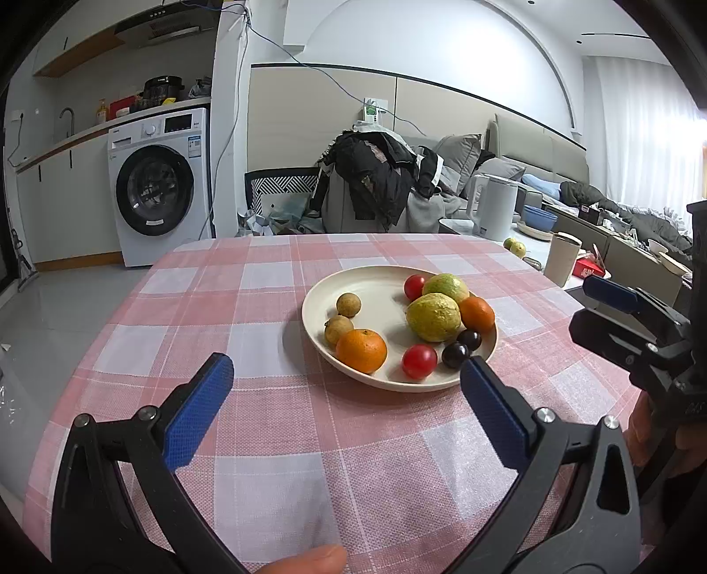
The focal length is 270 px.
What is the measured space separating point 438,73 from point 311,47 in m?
1.08

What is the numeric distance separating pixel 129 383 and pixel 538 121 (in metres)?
3.60

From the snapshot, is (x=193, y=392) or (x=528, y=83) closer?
(x=193, y=392)

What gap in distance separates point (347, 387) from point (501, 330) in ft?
0.75

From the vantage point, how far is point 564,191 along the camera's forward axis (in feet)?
6.01

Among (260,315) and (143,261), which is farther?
(143,261)

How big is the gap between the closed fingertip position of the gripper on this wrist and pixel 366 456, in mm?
116

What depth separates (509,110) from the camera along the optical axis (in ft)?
6.54

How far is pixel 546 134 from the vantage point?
214.8cm

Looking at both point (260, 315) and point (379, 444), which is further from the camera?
point (260, 315)

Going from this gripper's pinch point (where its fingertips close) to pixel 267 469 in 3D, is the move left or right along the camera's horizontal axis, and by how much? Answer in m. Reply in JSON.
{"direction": "left", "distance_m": 0.058}

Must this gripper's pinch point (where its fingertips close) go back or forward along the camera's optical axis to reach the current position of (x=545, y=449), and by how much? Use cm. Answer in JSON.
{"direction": "back", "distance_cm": 8.5}

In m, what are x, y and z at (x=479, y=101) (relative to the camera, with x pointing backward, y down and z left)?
(-1.914, -1.637, -1.244)

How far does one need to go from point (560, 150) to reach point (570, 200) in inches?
42.52

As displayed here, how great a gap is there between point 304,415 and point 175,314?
0.769 ft

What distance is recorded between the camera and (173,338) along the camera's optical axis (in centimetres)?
27.6

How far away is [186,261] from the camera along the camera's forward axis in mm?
469

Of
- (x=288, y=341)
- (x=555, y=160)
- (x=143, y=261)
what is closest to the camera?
(x=288, y=341)

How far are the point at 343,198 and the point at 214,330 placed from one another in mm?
1345

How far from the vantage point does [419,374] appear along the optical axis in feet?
0.79

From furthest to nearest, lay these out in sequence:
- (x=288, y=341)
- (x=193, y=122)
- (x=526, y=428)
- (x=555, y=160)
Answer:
(x=555, y=160), (x=193, y=122), (x=288, y=341), (x=526, y=428)

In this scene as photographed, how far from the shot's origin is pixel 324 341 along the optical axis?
11.46 inches

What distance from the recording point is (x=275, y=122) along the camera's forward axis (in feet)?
5.73

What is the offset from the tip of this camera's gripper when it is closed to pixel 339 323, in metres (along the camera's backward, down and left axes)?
(-0.153, 0.014, 0.007)

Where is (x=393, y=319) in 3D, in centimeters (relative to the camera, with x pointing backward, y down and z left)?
(-33.6, 5.3, -5.9)

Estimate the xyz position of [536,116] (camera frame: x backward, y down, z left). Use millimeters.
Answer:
(-2076, -1808, -2131)

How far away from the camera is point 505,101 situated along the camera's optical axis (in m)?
1.96
